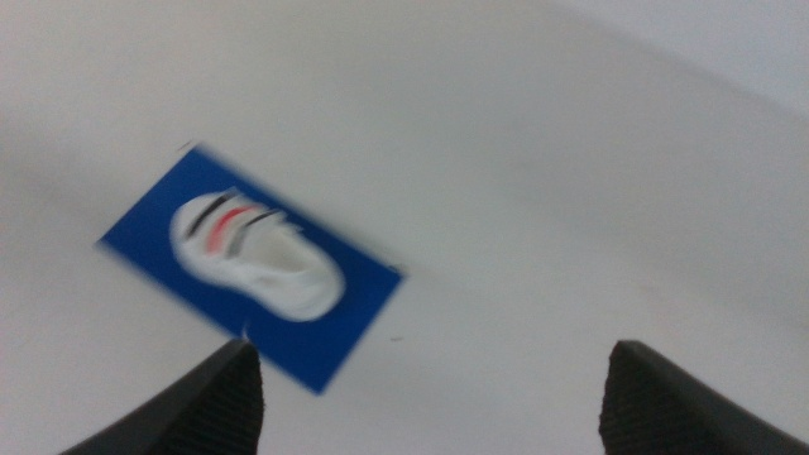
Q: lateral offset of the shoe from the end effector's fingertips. Left 10.0 centimetres
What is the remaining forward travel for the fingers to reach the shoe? 22.8 centimetres
